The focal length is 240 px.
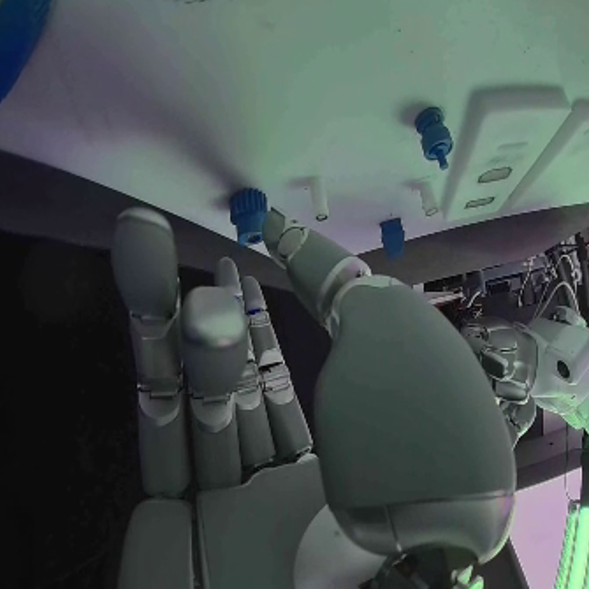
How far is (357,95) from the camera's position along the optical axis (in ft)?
0.26

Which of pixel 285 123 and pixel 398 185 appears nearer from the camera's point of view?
pixel 285 123

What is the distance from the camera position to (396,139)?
0.10 meters

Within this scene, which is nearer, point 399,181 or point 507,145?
point 507,145

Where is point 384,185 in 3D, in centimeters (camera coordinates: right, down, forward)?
(5.7, -5.8, 14.2)

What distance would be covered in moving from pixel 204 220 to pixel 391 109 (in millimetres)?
119

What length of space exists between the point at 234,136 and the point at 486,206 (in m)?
0.19

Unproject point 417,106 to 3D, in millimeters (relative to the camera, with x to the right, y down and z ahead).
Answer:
(51, -67, 83)

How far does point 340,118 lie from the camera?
0.298 ft

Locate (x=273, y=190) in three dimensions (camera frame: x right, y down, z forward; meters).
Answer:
(-0.013, -0.048, 0.134)

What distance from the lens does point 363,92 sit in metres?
0.08

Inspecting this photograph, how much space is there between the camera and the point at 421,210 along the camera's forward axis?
0.18 meters

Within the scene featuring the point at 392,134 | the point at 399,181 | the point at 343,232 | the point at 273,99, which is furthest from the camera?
the point at 343,232

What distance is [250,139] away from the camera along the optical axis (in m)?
0.10

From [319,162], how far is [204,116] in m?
0.06

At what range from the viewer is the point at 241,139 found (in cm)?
9.4

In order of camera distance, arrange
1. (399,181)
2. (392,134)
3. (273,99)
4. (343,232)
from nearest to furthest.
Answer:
(273,99) < (392,134) < (399,181) < (343,232)

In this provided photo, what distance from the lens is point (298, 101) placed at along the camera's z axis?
8.1cm

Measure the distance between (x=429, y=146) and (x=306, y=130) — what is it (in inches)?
2.12

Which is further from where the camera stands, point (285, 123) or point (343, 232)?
point (343, 232)

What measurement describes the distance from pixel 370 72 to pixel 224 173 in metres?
0.08

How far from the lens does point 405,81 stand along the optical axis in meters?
0.07
